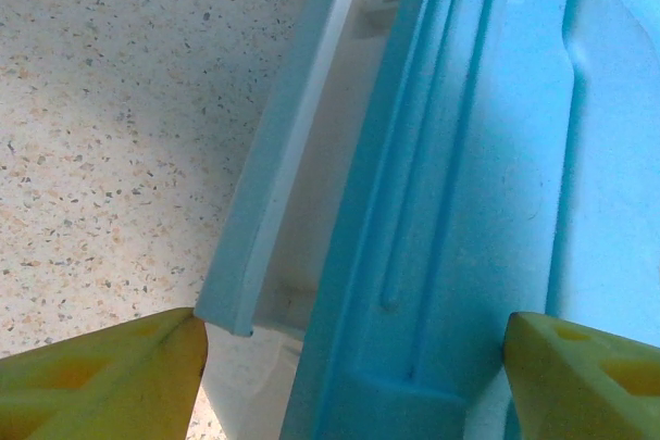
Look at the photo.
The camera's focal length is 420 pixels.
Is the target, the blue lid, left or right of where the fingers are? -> For the blue lid, it's right.
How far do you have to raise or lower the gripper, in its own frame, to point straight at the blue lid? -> That's 2.8 cm up, gripper frame.
